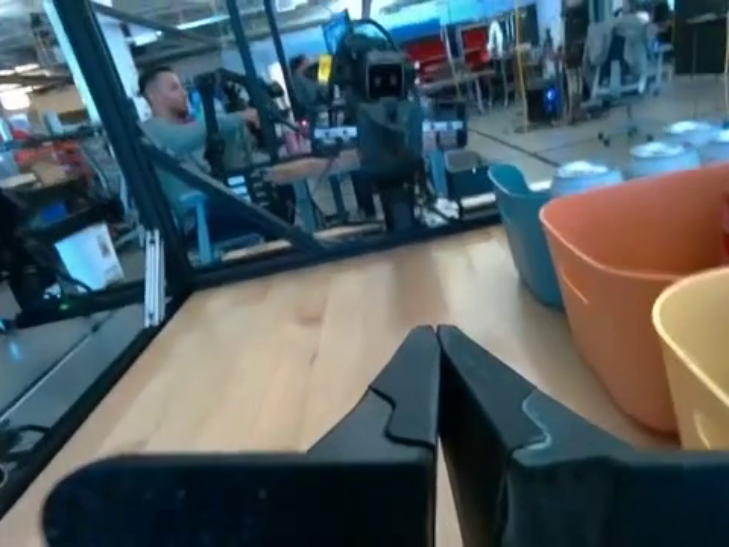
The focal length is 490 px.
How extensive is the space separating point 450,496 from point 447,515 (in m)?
0.01

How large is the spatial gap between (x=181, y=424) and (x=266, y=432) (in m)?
0.09

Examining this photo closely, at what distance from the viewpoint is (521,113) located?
5011 millimetres

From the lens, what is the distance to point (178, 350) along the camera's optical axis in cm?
56.8

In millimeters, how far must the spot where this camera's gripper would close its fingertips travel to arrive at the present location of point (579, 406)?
271

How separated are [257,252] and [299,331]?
293 mm

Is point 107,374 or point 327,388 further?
point 107,374

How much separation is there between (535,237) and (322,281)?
307 mm

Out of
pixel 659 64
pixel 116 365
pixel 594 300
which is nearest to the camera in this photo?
pixel 594 300

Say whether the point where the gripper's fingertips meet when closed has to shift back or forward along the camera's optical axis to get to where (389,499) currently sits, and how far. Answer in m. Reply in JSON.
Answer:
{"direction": "back", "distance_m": 0.074}

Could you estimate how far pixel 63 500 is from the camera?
1.43 inches

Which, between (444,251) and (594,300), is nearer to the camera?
(594,300)

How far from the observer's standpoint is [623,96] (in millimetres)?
4812

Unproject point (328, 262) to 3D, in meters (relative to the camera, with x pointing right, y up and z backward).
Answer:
(-0.052, 0.017, -0.734)

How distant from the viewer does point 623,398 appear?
1.024ft

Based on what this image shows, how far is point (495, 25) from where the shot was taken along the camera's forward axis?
476.8 cm

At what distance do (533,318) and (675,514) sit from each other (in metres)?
0.44

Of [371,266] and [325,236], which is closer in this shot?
[371,266]

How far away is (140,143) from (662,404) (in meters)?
0.73

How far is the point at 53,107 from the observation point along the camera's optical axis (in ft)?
12.18

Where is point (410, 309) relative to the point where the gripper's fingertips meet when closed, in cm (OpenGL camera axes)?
(3.4, -2.0, -42.0)

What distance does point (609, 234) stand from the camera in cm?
37.0

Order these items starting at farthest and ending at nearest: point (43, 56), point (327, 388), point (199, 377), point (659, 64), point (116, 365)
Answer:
point (659, 64)
point (43, 56)
point (116, 365)
point (199, 377)
point (327, 388)

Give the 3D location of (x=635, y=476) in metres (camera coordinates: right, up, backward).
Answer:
(0.020, -0.015, -0.035)

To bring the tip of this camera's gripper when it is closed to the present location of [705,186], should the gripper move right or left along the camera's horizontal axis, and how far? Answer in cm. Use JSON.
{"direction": "right", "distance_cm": 23.7}

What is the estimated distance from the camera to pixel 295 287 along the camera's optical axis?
66.8 cm

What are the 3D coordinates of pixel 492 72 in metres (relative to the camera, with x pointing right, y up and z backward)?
(1.303, 2.040, -4.903)
